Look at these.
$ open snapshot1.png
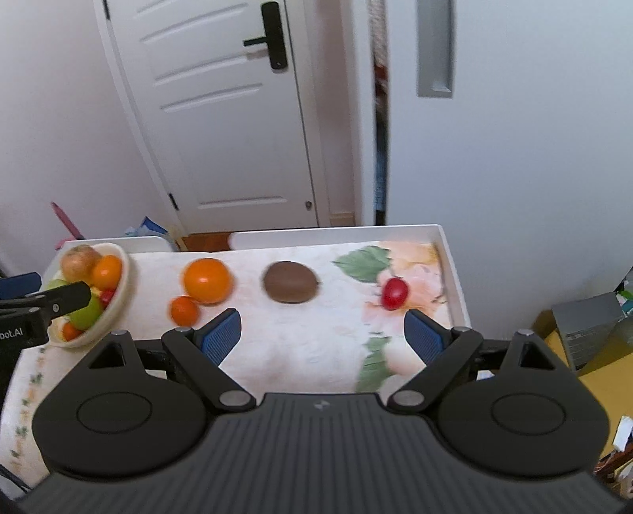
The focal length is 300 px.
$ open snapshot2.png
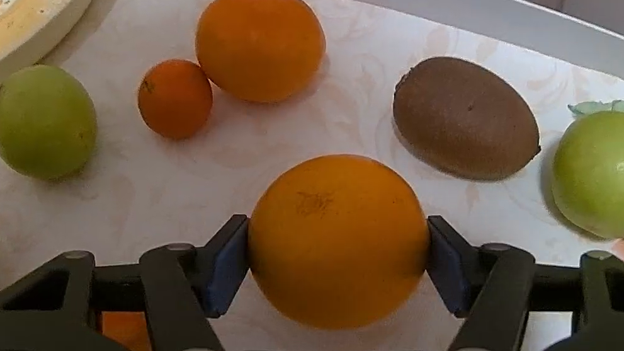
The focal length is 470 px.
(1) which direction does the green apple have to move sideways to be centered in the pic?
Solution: left
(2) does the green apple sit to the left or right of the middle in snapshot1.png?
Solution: left
